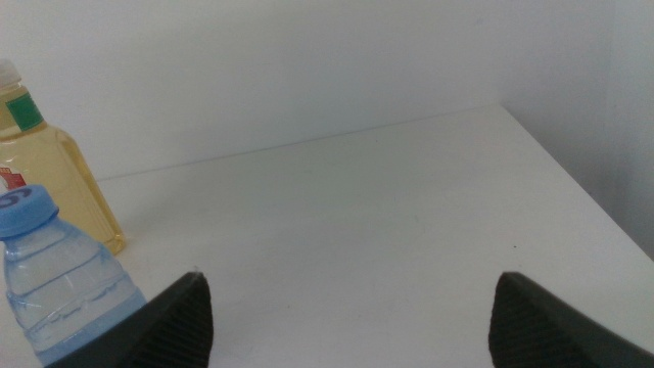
The camera is separated from pixel (x=231, y=249) by 0.448 m.
The camera is separated from pixel (x=87, y=26) by 0.570 m.
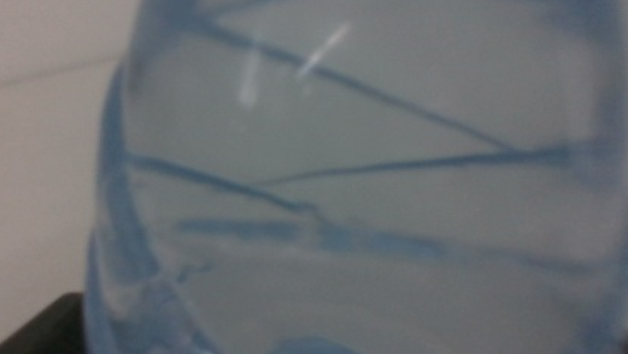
The camera is separated from pixel (x=133, y=136) by 0.278 m.
The camera is separated from pixel (x=63, y=120) by 0.276 m.
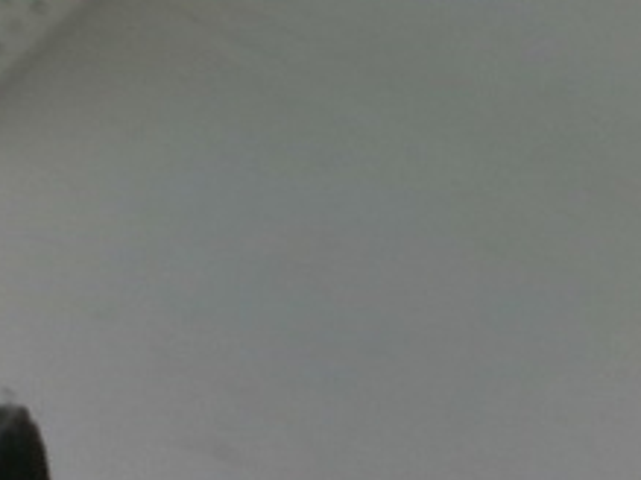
The camera is separated from pixel (x=443, y=77) by 0.606 m.
The camera is separated from pixel (x=402, y=396) by 0.511 m.
